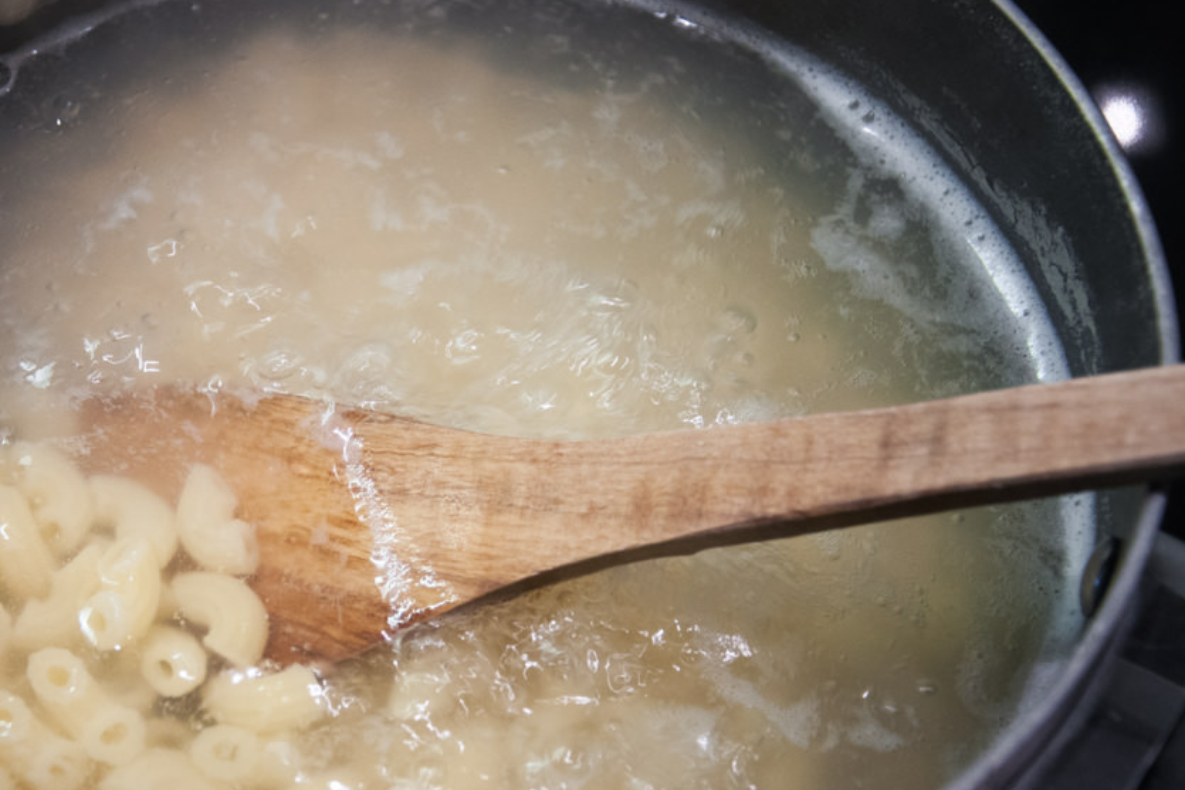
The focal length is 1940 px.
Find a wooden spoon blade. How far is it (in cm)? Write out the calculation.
Pixel: (273, 498)
Edge pixels: (142, 392), (398, 627)
Span in the image = sqrt((398 - 142)^2 + (627 - 392)^2) = 348 px
Real span ≈ 5.2 cm
Depth = focal length * real span / span in the image = 1940 * 5.2 / 348 = 29.0 cm
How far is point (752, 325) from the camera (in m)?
0.309
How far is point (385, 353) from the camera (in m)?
0.306
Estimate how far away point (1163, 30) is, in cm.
32.5
